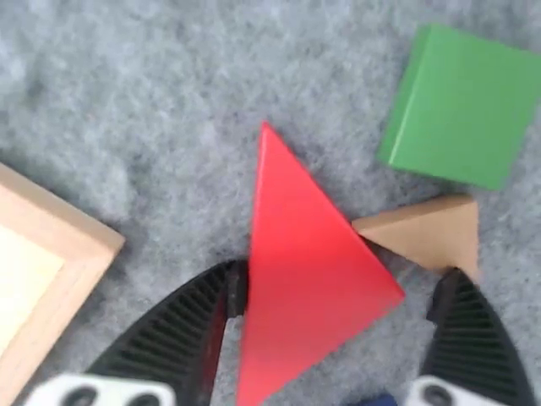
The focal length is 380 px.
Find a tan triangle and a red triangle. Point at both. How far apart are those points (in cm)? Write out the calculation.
Tan triangle: pixel (433, 233), depth ≈ 11.1 cm
Red triangle: pixel (319, 287), depth ≈ 11.2 cm
Difference in the image plane ≈ 3.6 cm
Depth difference = 11.2 − 11.1 = 0.1 cm
Distance = √(difference in the image plane² + depth difference²) = √(3.6² + 0.1²) = 3.6 cm
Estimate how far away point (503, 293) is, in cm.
13.1
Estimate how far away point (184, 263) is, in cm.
11.5
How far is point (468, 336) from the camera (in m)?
0.088
